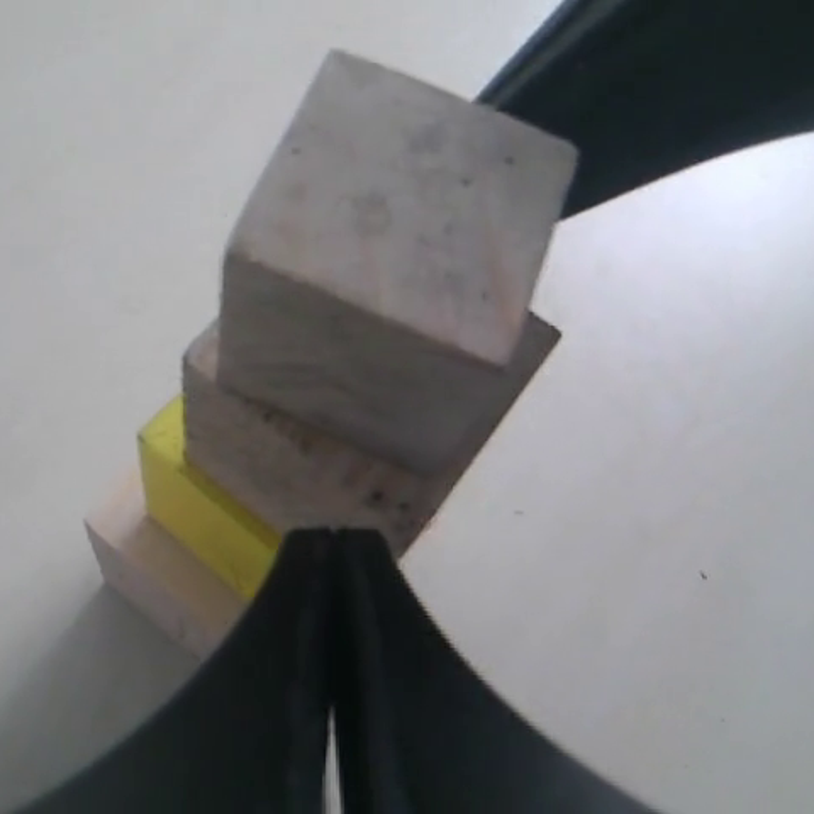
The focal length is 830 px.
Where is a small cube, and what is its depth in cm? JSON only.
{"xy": [390, 238], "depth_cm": 10.6}
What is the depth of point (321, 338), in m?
0.112
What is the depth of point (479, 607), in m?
0.322
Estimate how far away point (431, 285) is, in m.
0.104
